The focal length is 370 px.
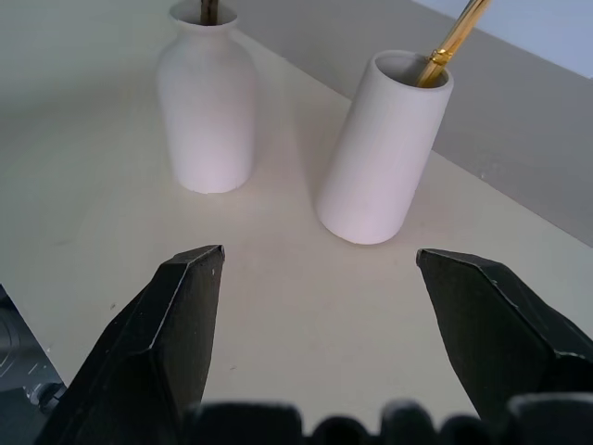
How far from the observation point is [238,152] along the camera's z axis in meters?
0.315

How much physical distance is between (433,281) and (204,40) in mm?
224

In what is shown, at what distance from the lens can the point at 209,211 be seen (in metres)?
0.326

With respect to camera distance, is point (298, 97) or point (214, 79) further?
point (298, 97)

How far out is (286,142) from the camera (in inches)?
15.89

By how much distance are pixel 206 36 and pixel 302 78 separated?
28.2cm

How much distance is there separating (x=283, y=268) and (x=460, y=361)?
0.734 ft

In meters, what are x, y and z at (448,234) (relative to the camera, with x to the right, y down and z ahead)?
(0.153, 0.012, 0.354)

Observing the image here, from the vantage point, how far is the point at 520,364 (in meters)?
0.064

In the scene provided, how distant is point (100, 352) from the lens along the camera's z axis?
59 millimetres

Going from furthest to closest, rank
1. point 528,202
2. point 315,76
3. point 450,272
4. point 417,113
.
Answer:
point 315,76 > point 528,202 > point 417,113 > point 450,272

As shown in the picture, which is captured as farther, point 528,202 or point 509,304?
point 528,202

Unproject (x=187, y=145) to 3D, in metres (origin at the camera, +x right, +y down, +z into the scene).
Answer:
(-0.085, -0.063, 0.299)

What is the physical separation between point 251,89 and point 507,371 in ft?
0.885

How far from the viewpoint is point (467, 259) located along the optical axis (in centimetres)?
8.4

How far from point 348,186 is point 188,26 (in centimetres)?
15.7

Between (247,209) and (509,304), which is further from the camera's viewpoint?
(247,209)

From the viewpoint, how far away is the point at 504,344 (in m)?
0.067

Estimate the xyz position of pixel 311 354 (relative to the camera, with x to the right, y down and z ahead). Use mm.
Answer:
(14, 92, 254)

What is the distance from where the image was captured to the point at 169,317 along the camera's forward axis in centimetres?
6.4

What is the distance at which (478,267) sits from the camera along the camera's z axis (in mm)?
76

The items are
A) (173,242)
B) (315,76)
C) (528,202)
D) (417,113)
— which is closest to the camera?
(417,113)

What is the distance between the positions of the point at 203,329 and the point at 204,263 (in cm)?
1.5
